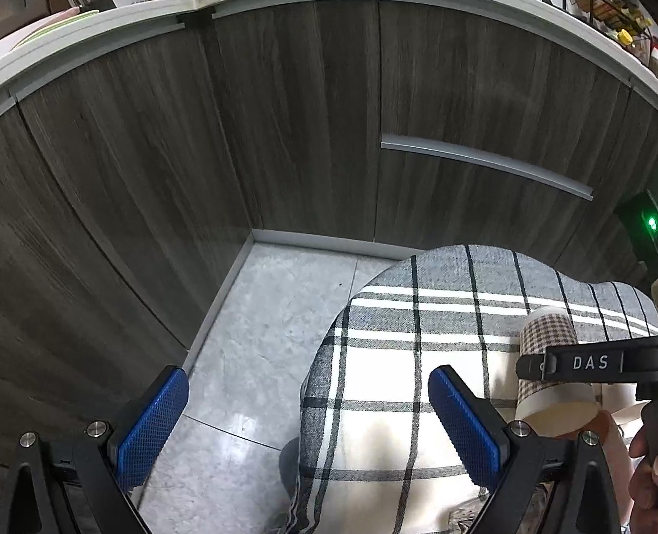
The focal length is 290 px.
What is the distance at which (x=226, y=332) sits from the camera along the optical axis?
0.782 metres

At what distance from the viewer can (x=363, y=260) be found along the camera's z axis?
3.103ft

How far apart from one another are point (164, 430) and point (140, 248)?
0.484 meters

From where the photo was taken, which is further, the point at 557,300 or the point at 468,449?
the point at 557,300

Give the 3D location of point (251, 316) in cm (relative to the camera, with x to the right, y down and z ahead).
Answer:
(-22.6, 14.3, 81.7)

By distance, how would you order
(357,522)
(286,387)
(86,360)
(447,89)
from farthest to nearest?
(286,387) → (447,89) → (86,360) → (357,522)

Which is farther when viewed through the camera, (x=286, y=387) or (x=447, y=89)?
(x=286, y=387)

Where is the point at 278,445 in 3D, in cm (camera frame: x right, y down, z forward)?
(-11.4, 42.3, 58.5)

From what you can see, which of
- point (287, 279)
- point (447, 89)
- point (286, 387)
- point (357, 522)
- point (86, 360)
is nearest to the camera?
point (357, 522)

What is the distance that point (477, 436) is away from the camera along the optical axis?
0.219 ft

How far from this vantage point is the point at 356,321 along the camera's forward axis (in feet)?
0.816

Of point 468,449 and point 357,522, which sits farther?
point 357,522

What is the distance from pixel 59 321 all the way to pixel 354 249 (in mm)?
801

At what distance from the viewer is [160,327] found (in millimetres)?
531

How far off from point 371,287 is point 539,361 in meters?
0.165

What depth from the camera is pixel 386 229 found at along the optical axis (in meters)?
0.807

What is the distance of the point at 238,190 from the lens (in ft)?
2.626

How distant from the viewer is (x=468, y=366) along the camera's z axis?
0.705 ft

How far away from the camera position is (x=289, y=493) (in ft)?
1.663

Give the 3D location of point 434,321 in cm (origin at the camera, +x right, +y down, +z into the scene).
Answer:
(9.5, 4.7, 24.5)

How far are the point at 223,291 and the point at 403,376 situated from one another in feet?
2.311

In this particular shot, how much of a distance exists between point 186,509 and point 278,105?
3.272 feet

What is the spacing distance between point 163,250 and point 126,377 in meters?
0.269
